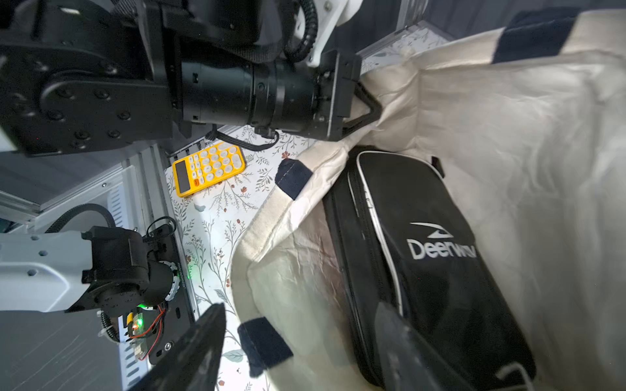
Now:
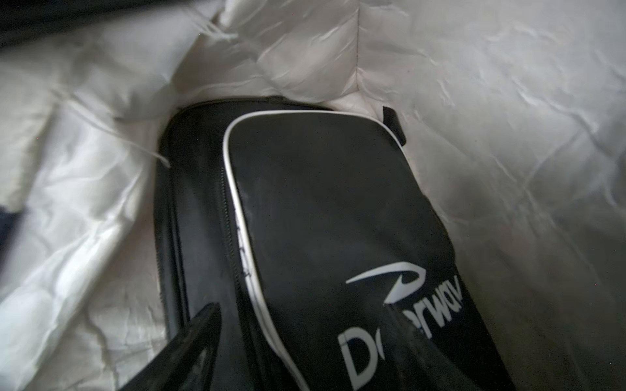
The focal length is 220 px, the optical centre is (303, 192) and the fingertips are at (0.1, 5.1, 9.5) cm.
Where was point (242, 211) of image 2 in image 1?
[367, 186]
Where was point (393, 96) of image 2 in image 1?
[436, 150]
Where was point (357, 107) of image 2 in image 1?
[416, 155]
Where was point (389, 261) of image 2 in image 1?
[432, 222]
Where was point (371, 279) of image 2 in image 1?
[422, 226]
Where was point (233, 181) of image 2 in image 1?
[362, 174]
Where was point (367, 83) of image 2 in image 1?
[422, 143]
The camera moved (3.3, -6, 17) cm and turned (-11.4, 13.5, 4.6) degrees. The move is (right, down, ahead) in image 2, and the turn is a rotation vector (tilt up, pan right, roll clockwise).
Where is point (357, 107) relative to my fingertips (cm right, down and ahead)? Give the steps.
Same point in image 1: (416, 155)
Lens distortion: small
Without the rotation = (416, 155) rotated by (11.4, -13.5, -4.6) degrees = (356, 106)
Parallax in x = 356 − 357 = -1 px, too small to triangulate
Estimated depth ≈ 22.7 cm
Right of the camera ≈ 5.6 cm
Down from the camera ≈ -8.2 cm
Offset = (right, down, depth) − fingertips = (5.6, -8.2, 22.7) − (0.1, 5.1, 9.5) = (5.5, -13.3, 13.2) cm
Would closing now pinch that exact spot? no
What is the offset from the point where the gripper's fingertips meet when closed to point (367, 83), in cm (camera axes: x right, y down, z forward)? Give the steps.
Same point in image 1: (422, 143)
Lens distortion: small, but non-square pixels can throw off triangulation
Estimated depth ≈ 21.6 cm
Right of the camera ≈ 6.3 cm
Down from the camera ≈ -10.0 cm
Offset = (right, down, depth) − fingertips = (6.3, -10.0, 21.6) − (0.1, 5.1, 9.5) = (6.2, -15.1, 12.1) cm
Would closing now pinch that exact spot? no
